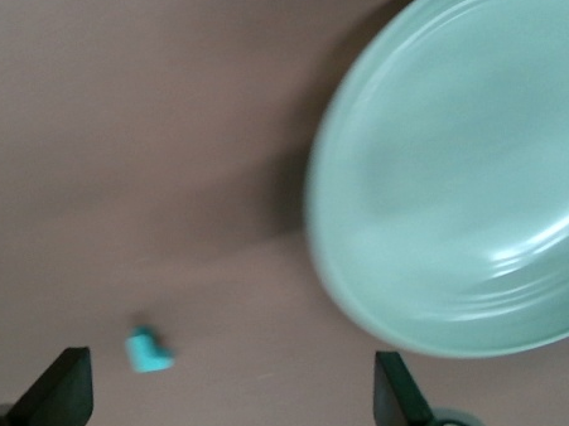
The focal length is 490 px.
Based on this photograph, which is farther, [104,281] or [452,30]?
[104,281]

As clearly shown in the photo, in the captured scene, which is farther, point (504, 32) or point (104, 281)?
point (104, 281)

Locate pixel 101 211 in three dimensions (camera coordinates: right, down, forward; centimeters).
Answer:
(-8.5, -0.1, 22.4)

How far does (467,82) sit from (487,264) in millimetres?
99

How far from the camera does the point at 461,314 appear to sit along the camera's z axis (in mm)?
263

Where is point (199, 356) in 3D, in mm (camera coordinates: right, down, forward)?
(-47, 78, 272)

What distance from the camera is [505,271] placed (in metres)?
0.26

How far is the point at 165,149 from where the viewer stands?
213 millimetres

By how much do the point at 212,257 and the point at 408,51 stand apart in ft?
0.43

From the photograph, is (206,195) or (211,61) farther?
(206,195)

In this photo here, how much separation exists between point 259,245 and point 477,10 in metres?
0.14

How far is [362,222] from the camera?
234 millimetres

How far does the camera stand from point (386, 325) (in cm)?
24.4

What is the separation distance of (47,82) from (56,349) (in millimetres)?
143

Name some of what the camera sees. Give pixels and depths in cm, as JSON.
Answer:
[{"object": "mint-green plate", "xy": [454, 219], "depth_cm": 24.5}]

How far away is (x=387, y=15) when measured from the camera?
0.652 feet

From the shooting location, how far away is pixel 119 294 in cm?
24.6

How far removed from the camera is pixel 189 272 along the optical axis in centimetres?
24.5
